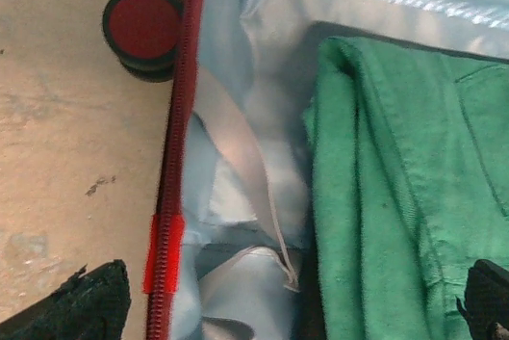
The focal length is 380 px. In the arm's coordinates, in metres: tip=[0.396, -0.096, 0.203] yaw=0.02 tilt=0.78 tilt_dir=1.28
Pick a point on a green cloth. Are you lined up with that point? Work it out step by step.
Green cloth: pixel (455, 161)
Spot straight below the gripper: (226, 264)
Gap right in the picture: about 0.132 m
Gap up in the picture: about 0.061 m
Picture right, in the arm's axes = (cos(yaw), sin(yaw)) = (cos(0.02), sin(0.02)) = (1.000, 0.020)
Picture up, in the arm's axes = (-sin(yaw), cos(yaw)) = (-0.020, 1.000)
Move = gap right * picture right + gap up * picture up = 0.132 * (1.000, 0.020) + 0.061 * (-0.020, 1.000) = (0.131, 0.064) m
Target = tip + move = (0.396, -0.096) + (0.131, 0.064) = (0.527, -0.032) m
Distance to move = sqrt(0.131^2 + 0.064^2) = 0.146 m
Lined up (within 0.02 m)? 0.146 >= 0.02, so no
